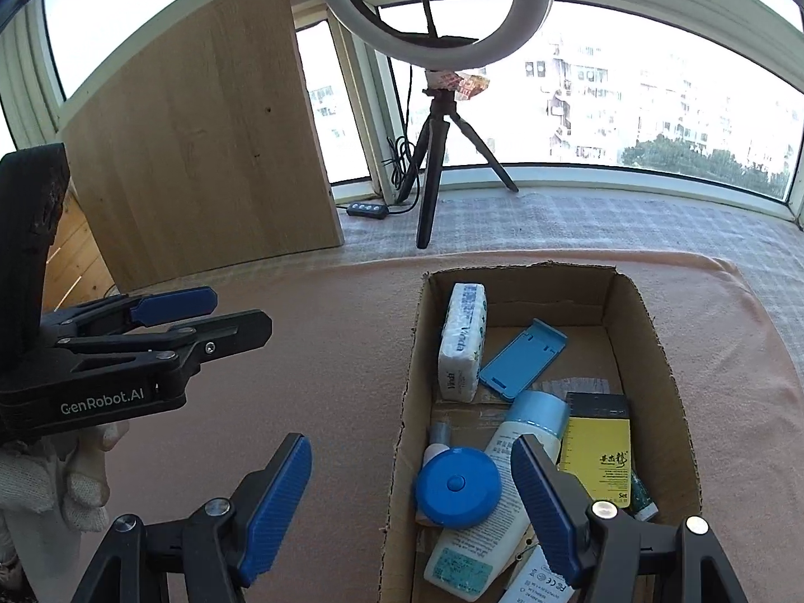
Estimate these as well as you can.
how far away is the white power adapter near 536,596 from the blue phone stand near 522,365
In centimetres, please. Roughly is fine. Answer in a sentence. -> The segment joining the blue phone stand near 522,365 and the white power adapter near 536,596 has a length of 17 cm.
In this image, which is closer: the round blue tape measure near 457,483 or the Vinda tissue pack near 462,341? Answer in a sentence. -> Measured from the camera, the closer of the round blue tape measure near 457,483 and the Vinda tissue pack near 462,341 is the round blue tape measure.
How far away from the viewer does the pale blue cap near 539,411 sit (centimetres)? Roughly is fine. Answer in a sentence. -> The pale blue cap near 539,411 sits 22 cm from the camera.
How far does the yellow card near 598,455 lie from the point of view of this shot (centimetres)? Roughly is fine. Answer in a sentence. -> Along the camera's viewing axis, the yellow card near 598,455 is 20 cm out.
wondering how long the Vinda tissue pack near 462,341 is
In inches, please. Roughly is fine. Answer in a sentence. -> Along its longest axis, the Vinda tissue pack near 462,341 measures 4 in.
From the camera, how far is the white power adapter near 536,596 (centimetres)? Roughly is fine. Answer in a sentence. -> From the lens, the white power adapter near 536,596 is about 14 cm away.
